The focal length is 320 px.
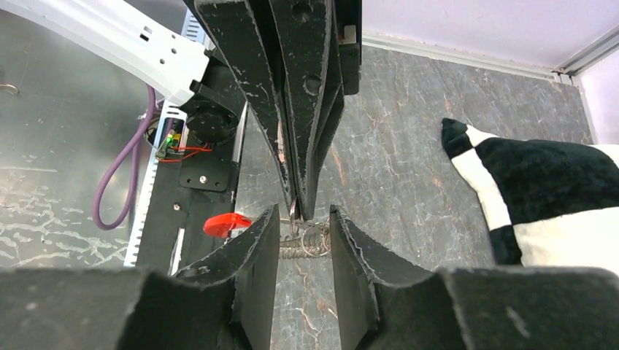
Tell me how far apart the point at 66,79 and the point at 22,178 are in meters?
0.161

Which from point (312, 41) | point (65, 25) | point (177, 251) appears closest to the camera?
point (312, 41)

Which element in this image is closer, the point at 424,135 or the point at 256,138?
the point at 256,138

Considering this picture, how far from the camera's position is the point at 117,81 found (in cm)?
48.8

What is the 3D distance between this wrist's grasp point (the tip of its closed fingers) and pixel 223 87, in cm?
26.1

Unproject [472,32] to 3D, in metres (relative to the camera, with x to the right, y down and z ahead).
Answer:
(0.348, -0.304, 0.662)

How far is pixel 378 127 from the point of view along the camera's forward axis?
1.825 feet

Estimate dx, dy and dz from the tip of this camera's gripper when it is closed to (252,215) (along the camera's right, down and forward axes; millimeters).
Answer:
(-79, 41, 315)

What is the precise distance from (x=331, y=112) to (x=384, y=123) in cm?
38.9

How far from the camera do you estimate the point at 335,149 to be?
20.69 inches

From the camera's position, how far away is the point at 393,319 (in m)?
0.050

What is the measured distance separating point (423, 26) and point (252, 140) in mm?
443

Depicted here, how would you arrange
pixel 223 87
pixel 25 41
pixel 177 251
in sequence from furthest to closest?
1. pixel 25 41
2. pixel 177 251
3. pixel 223 87

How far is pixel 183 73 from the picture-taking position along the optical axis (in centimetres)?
33.4

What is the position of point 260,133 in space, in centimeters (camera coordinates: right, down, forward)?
(-7.6, -6.8, 50.9)

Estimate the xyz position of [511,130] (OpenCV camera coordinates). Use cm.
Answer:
(39.8, -9.0, 61.3)

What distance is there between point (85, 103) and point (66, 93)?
0.031m

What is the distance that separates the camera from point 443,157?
56.2cm

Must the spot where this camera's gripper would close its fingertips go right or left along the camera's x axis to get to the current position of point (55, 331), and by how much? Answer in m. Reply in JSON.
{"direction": "left", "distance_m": 0.023}

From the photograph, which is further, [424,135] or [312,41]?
[424,135]

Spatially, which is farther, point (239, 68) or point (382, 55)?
point (382, 55)

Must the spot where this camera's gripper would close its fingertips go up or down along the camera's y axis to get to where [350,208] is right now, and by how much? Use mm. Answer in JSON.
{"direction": "down", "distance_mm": 34}

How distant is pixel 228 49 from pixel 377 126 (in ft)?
1.496

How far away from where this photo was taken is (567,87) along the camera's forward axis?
2.245ft

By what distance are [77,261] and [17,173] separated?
147 mm

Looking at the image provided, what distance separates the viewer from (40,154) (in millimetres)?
432

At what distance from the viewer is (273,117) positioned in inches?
5.98
